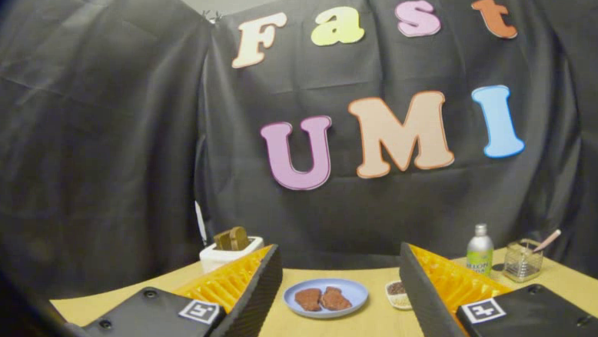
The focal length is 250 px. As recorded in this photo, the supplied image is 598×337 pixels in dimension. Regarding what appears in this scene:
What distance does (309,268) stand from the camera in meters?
0.965

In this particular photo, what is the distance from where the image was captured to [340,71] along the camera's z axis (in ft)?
2.930

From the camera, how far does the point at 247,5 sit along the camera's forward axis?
70.45 inches

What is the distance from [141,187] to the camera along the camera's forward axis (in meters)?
0.820

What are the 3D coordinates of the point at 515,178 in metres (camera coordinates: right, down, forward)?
(0.722, 0.057, 0.621)

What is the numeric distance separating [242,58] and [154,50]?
0.449m

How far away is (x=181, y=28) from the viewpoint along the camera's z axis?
102.9 cm

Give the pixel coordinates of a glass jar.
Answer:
[523,261]

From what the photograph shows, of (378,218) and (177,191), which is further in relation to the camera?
(177,191)

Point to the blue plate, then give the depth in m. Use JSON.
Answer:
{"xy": [326, 298], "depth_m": 0.526}

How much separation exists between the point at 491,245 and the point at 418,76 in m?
0.695

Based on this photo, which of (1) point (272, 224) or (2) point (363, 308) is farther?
(1) point (272, 224)

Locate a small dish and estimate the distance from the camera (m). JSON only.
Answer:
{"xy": [398, 295], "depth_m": 0.478}

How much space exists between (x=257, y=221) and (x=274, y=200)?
0.473ft

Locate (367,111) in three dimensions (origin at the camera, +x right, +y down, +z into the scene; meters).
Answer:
(0.236, -0.232, 0.843)

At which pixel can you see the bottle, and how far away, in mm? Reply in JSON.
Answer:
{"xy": [480, 250], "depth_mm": 384}

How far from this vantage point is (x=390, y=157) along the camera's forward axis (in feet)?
2.684

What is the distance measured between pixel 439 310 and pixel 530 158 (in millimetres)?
906

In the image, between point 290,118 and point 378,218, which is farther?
point 290,118

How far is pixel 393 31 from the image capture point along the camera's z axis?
31.57 inches

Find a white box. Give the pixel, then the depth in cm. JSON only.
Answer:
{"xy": [218, 258], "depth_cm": 52.5}

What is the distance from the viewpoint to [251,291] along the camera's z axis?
9.8 cm
